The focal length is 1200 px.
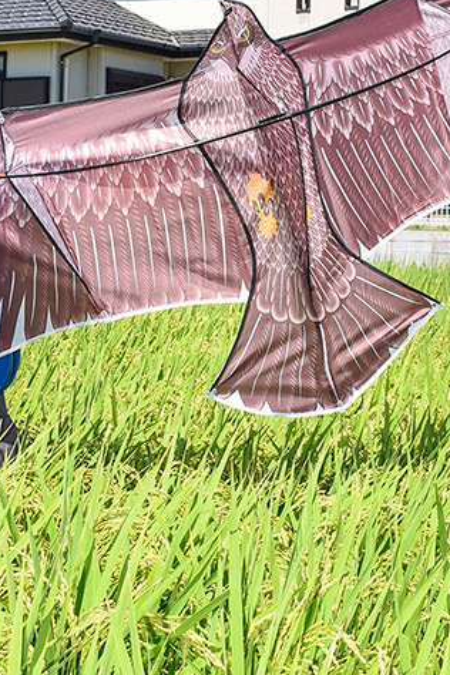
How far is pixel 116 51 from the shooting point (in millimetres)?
18789

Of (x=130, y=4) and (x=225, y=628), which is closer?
(x=225, y=628)

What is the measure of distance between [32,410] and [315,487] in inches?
47.7

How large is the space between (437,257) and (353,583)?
34.6ft

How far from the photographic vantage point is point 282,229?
9.53 feet

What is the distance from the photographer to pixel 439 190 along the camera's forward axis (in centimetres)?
307

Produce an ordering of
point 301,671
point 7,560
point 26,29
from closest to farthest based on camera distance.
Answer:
point 301,671
point 7,560
point 26,29

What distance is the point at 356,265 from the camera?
2.92 m

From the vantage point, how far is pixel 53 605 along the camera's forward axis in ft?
6.28

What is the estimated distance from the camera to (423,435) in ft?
11.5

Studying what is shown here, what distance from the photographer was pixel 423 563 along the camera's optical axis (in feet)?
7.45

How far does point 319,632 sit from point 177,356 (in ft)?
9.43

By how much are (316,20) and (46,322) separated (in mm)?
15797

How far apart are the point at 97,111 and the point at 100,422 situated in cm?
103

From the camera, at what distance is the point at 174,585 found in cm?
218

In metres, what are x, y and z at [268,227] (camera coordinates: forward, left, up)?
(2.90, -0.11, 0.27)

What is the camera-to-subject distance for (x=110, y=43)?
59.5 ft

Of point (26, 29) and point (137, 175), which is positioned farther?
point (26, 29)

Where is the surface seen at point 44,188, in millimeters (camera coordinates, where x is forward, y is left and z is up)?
(2808, 428, 353)

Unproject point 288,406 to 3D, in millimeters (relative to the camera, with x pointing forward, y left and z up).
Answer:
(2867, -148, -160)

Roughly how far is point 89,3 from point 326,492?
692 inches

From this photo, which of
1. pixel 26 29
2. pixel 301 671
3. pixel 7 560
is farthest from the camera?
pixel 26 29

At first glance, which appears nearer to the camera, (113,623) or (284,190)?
(113,623)
